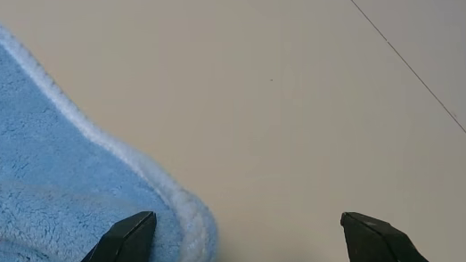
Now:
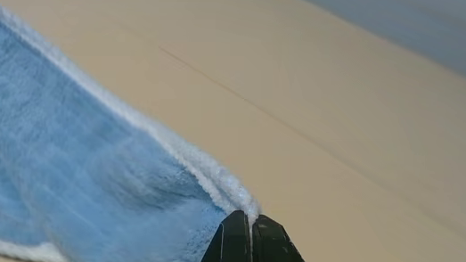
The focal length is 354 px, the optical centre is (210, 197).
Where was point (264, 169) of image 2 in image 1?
[312, 73]
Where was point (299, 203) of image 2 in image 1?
[344, 129]
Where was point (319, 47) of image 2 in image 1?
out of view
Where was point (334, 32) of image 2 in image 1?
out of view
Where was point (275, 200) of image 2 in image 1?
[315, 119]
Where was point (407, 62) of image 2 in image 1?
out of view
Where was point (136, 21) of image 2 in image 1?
out of view
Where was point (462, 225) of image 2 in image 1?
out of view
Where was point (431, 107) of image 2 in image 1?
out of view
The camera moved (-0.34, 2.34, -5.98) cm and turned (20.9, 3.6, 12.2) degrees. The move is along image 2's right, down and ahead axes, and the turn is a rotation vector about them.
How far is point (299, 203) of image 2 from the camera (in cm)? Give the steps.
In image 1: (344, 129)
Lens distortion: small
With the camera's turn undone = (344, 129) rotated by (-20.9, -3.6, -12.2) degrees = (314, 235)
Disparity in y = 235 − 203 = 32 px
Pixels from centre = 235 − 197 = 38 px
Depth = (focal length × move down − pixels from centre × move ahead) / disparity = (354 × 2.34 − 38 × (-5.98)) / 32 = (828.36 − (-227.24)) / 32 = 1055.6 / 32 = 33.0 cm
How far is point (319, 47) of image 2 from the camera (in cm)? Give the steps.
In image 1: out of view, so can't triangulate
Depth ≈ 70.0 cm
